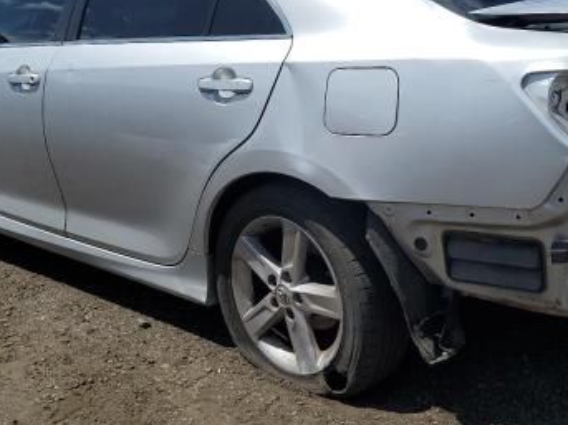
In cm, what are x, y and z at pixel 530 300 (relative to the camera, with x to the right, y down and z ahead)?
(67, 24, 248)

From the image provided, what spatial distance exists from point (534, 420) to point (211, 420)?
102 cm

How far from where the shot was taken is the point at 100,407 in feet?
10.3

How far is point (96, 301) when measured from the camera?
402cm

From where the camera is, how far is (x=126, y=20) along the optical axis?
138 inches

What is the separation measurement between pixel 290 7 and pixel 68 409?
1.52m

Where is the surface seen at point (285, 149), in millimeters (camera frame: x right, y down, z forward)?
(5, -192, 2794)

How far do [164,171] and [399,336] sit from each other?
1019 millimetres

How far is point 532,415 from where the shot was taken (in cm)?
288

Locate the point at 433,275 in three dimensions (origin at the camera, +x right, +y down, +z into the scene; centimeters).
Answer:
(43, 18, 266)

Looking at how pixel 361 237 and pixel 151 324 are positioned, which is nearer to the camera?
pixel 361 237

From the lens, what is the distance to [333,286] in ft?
9.40

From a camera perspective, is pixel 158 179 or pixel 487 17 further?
pixel 158 179

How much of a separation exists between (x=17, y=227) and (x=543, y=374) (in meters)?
2.36

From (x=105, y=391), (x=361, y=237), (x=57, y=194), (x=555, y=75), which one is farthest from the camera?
(x=57, y=194)

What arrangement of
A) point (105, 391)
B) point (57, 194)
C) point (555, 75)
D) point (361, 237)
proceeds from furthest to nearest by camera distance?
point (57, 194) > point (105, 391) > point (361, 237) > point (555, 75)

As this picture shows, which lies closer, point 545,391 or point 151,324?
point 545,391

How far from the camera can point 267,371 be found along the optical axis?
126 inches

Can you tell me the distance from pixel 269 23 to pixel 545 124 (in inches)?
41.7

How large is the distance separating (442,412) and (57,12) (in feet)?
7.37

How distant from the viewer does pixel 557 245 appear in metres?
2.38

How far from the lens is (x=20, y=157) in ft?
13.0

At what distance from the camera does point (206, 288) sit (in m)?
3.28
